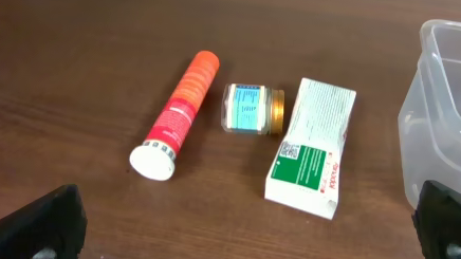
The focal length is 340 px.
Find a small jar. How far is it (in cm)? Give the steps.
Position in the image: (253, 109)
Opposite edges: (224, 107), (284, 111)
Size in pixels = √((284 - 224)² + (111 - 107)²) = 60 px
Real size ≈ 5.1 cm
Depth = focal length · real size / size in pixels = 340 · 5.1 / 60 = 28.9 cm
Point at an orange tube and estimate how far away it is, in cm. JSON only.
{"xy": [179, 110], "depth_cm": 28.6}
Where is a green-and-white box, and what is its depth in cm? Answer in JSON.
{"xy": [313, 148], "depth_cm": 25.9}
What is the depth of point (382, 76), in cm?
38.1
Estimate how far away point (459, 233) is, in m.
0.08
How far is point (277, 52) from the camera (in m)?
0.41
